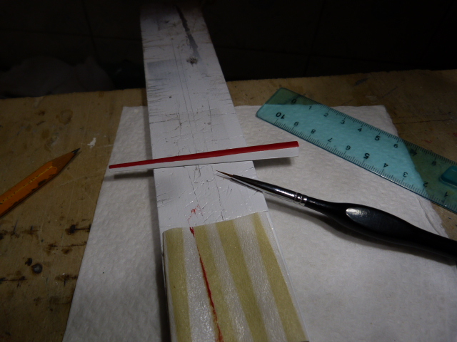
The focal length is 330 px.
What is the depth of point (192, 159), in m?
0.147
